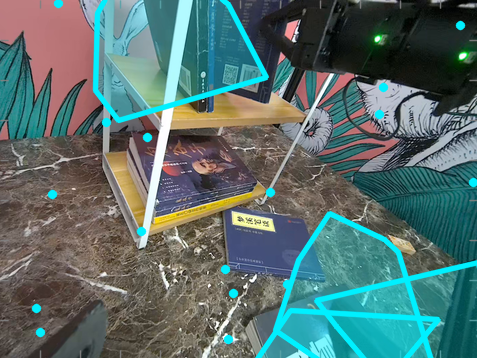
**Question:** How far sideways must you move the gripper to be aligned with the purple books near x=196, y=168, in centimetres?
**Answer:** left: 3.0 centimeters

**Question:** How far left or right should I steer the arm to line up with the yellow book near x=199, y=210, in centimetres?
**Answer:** left: 2.4 centimeters

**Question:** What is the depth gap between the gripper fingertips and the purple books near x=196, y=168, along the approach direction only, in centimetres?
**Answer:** about 32.5 centimeters

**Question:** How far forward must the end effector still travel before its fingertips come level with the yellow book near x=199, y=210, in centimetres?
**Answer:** about 27.6 centimeters

